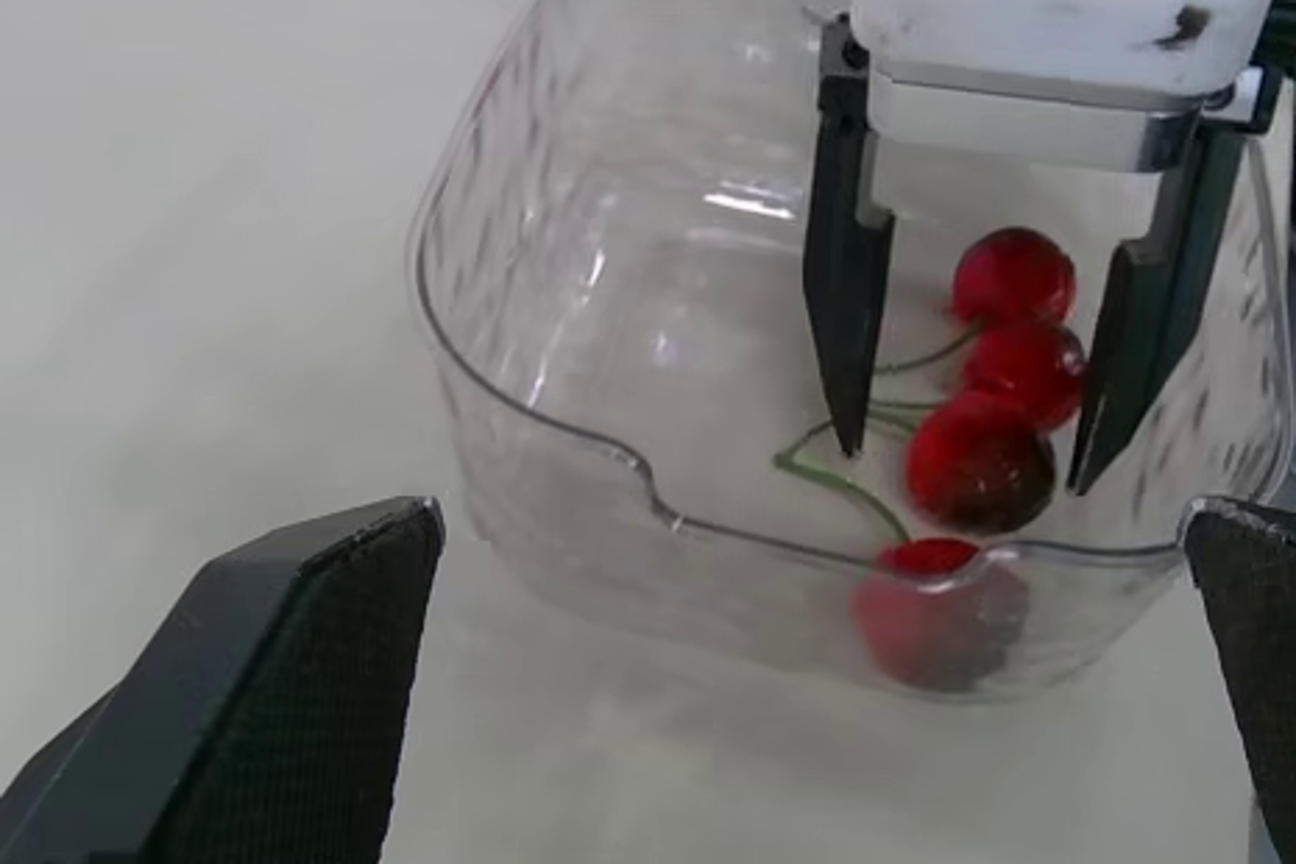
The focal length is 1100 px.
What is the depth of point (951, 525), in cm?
24.2
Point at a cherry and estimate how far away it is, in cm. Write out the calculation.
Location: (1013, 277)
Endpoints: (954, 277), (1074, 277)
Size in the image = 1074 − 954 = 120 px
True size ≈ 2.9 cm
Depth = focal length × true size / size in the image = 1100 × 2.9 / 120 = 26.6 cm
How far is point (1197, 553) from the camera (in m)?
0.101
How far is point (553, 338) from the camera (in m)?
0.274
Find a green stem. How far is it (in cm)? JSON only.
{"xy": [790, 464], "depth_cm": 26.0}
